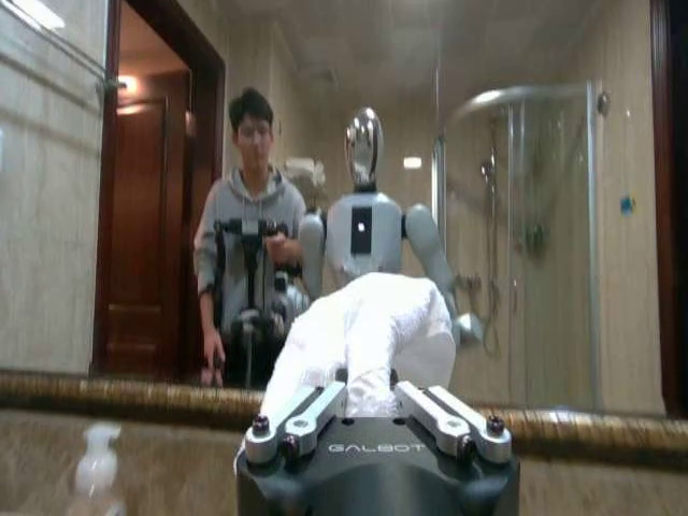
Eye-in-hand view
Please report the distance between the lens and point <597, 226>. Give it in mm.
1630 mm
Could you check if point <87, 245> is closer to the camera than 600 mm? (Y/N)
N
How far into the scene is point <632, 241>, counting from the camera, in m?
1.389 m
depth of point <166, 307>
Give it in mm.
1588 mm
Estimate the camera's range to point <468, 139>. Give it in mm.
2301 mm
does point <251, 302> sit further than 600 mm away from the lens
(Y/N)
Y
